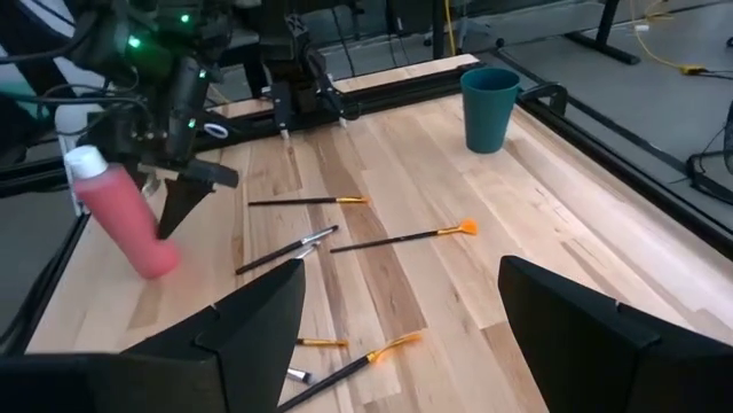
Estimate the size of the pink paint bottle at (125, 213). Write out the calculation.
True size ≈ 16.6 cm
Edges: (73, 149), (171, 270)
Apparent size = √((171 - 73)² + (270 - 149)²) = 156 px
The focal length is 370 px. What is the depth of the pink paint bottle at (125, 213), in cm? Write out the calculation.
Distance = focal length × true size / apparent size = 370 × 16.6 / 156 = 39.4 cm
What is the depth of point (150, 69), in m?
0.37
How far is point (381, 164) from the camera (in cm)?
57.3
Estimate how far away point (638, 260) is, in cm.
39.0
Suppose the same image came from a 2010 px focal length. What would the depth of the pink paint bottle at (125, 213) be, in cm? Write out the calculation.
Distance = focal length × true size / apparent size = 2010 × 16.6 / 156 = 213.9 cm
